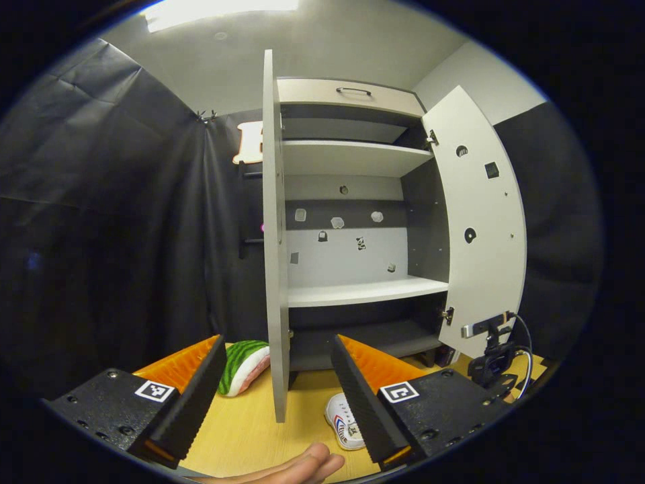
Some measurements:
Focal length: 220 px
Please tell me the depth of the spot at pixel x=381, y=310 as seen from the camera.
74.9 cm from the camera.

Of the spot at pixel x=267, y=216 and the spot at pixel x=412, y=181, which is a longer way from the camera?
The spot at pixel x=412, y=181, I'd say.

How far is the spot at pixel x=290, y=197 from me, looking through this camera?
It's 70.2 cm away.

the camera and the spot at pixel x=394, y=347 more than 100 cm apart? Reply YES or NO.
NO

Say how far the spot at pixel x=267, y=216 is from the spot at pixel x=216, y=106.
Estimated: 124.4 cm.

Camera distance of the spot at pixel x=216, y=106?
91.8 cm from the camera.

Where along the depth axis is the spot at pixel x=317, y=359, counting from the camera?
49.9 cm, roughly.

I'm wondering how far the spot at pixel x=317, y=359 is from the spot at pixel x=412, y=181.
roughly 69.8 cm

